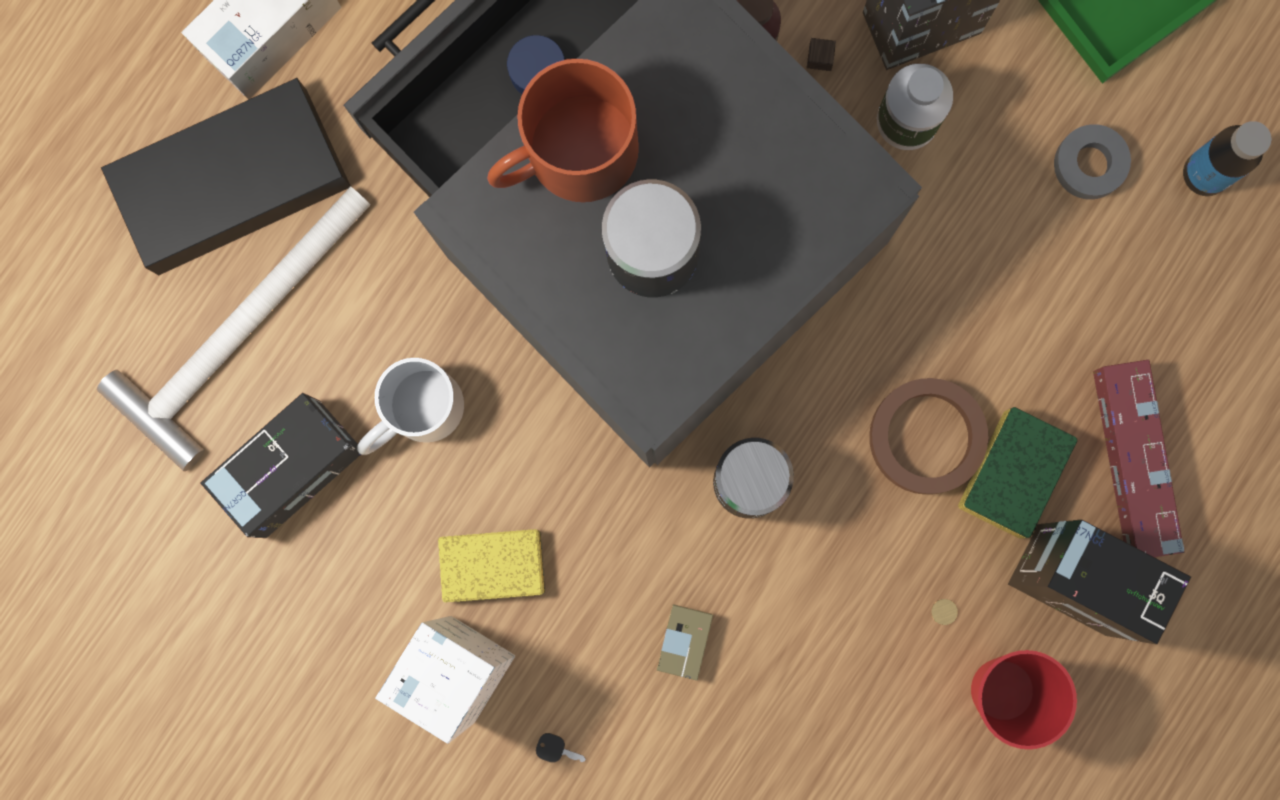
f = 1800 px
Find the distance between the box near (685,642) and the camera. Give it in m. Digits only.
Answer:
1.60
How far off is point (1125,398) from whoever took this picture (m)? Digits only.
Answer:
1.60
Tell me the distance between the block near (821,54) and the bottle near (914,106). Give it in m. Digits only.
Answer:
0.13
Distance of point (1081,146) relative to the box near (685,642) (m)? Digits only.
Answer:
0.58
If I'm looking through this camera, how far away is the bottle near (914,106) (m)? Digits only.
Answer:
1.57
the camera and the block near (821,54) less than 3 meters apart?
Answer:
yep
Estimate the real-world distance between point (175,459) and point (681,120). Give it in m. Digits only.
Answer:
0.56
